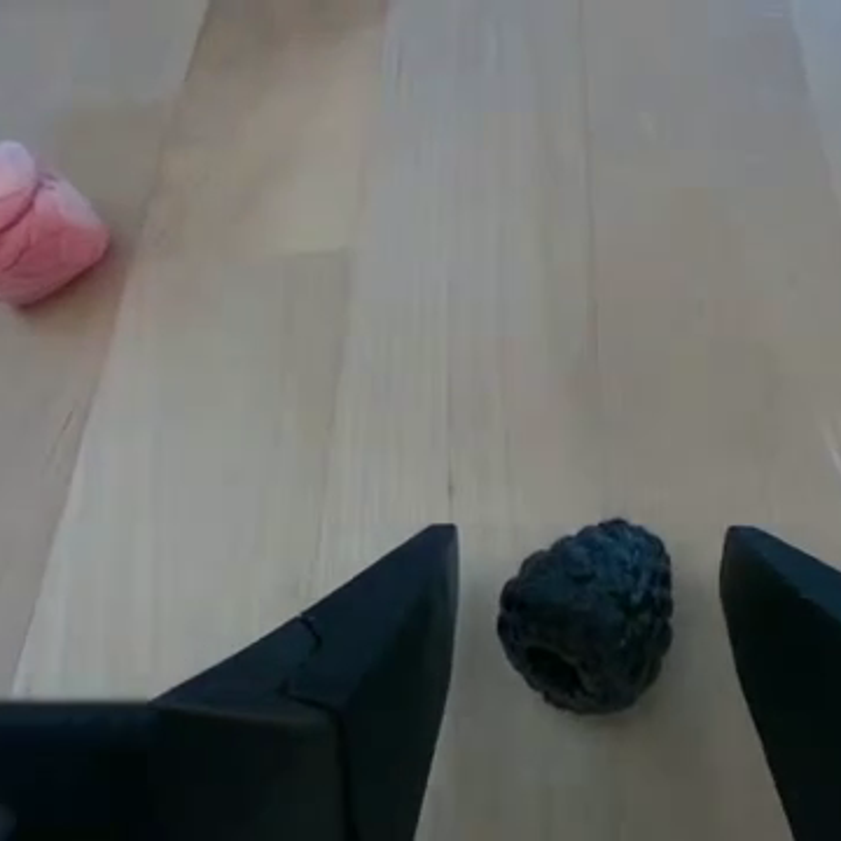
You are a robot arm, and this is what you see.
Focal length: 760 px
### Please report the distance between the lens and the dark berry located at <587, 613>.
9.8 cm

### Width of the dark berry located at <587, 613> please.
2.3 cm

